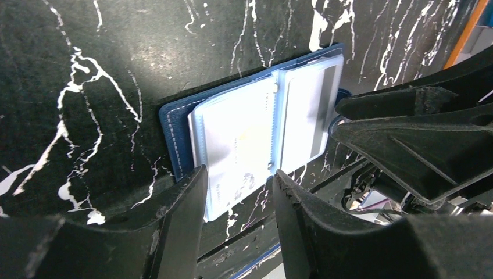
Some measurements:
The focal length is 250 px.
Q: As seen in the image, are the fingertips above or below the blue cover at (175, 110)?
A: below
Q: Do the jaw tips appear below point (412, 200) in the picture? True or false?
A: false
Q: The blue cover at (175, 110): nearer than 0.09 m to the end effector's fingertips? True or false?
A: true
